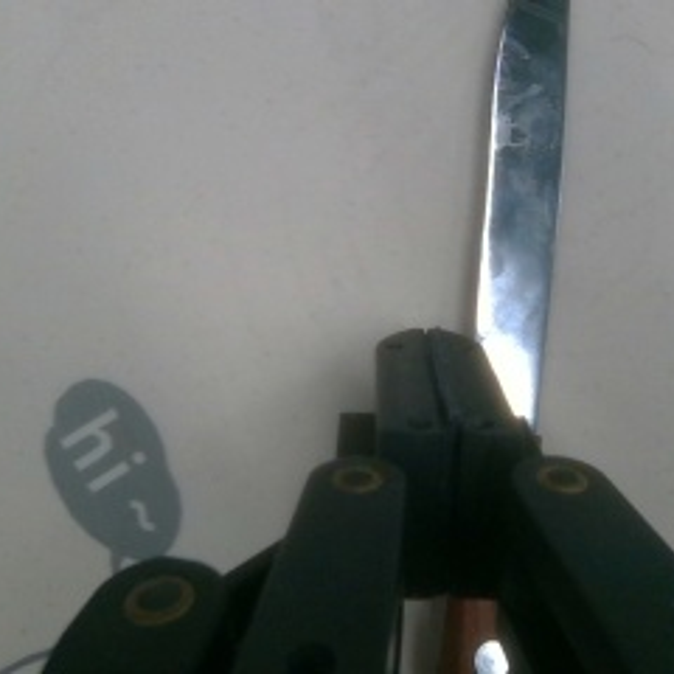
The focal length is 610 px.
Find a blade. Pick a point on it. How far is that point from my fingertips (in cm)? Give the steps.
Where the fingertips would meet: pixel (417, 383), depth ≈ 11.2 cm
Blade: pixel (523, 223), depth ≈ 11.7 cm
Ahead = object depth − fingertip depth = 11.7 − 11.2 = 0.5 cm
Right of the fingertips ≈ 2.1 cm
Down from the fingertips ≈ -3.1 cm
Total distance = √(ahead² + right² + down²) = √(0.5² + 2.1² + (-3.1)²) = 3.8 cm
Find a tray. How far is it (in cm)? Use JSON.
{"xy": [57, 197], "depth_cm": 10.5}
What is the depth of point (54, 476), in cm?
10.1
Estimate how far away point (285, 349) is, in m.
0.109
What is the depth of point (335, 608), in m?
0.053
